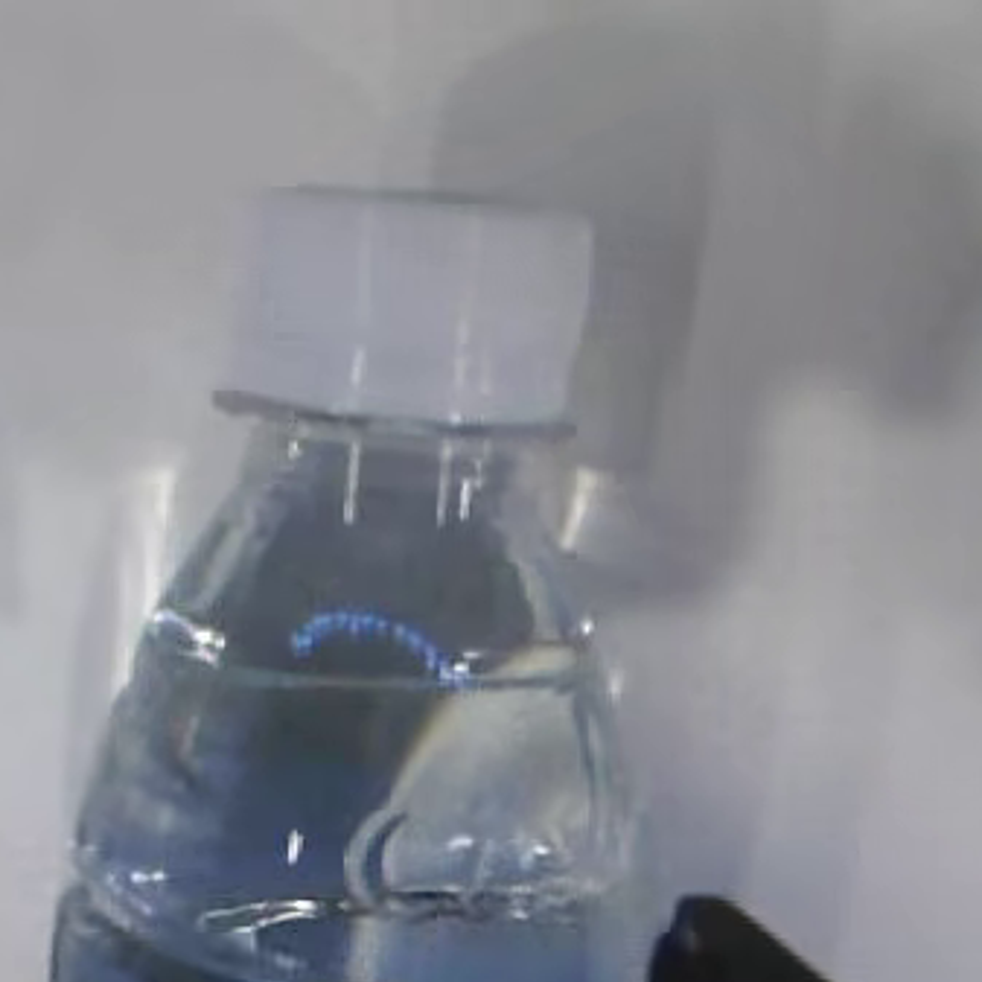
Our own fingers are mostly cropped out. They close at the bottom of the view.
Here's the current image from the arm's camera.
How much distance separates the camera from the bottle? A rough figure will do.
13 cm.
